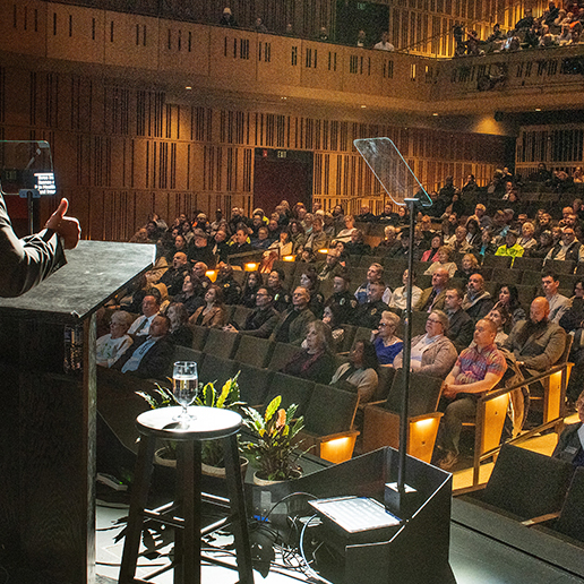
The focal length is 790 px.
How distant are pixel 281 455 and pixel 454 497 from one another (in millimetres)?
756

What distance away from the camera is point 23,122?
10.3 meters

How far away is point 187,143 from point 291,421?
10085 millimetres

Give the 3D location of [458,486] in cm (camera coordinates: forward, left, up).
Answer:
(384, -80, -93)

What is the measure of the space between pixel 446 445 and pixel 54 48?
7.23m

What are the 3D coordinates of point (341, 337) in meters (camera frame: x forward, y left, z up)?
(4.92, -0.30, -0.28)

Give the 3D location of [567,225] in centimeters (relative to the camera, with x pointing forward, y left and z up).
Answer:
(739, -256, 62)

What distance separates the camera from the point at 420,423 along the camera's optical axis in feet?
12.1

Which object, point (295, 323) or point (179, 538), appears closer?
point (179, 538)

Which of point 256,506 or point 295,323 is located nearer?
point 256,506

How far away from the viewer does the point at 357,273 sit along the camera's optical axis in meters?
6.86

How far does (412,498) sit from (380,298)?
12.2 ft

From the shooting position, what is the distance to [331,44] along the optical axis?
11158 millimetres

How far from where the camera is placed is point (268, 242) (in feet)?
29.4

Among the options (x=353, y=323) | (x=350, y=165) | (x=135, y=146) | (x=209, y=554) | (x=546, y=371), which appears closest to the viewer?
(x=209, y=554)

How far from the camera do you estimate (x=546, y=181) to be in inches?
444

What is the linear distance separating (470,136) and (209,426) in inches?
571

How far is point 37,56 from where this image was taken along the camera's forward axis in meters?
9.07

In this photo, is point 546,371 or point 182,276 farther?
point 182,276

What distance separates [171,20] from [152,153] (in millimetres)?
2367

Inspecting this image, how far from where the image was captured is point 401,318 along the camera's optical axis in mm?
4793

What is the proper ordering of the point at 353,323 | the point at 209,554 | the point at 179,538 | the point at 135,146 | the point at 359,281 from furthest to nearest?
the point at 135,146 > the point at 359,281 > the point at 353,323 > the point at 209,554 > the point at 179,538

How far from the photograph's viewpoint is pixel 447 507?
194cm
